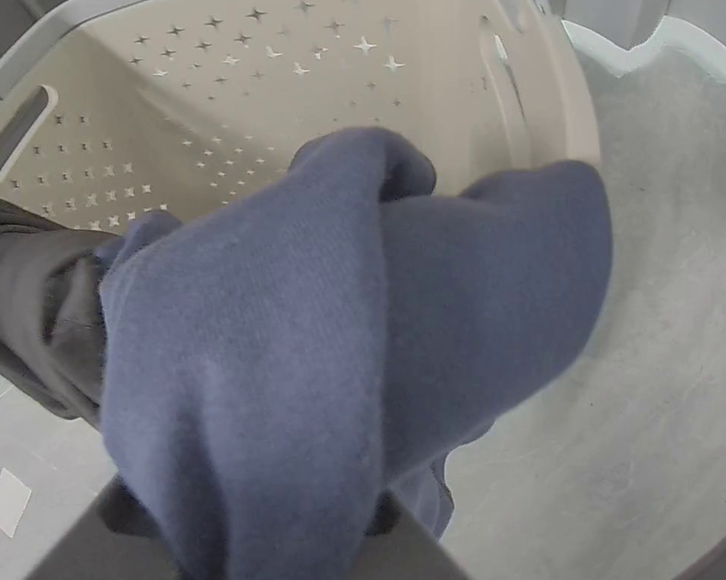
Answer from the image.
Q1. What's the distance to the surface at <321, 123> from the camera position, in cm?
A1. 34.8 cm

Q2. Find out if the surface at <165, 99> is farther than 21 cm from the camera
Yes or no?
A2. Yes

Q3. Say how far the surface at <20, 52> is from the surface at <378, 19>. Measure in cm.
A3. 31.0 cm

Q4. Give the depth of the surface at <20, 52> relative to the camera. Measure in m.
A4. 0.204 m

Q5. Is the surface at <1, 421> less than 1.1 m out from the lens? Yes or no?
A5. Yes

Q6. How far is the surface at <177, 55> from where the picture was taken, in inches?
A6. 11.0 in

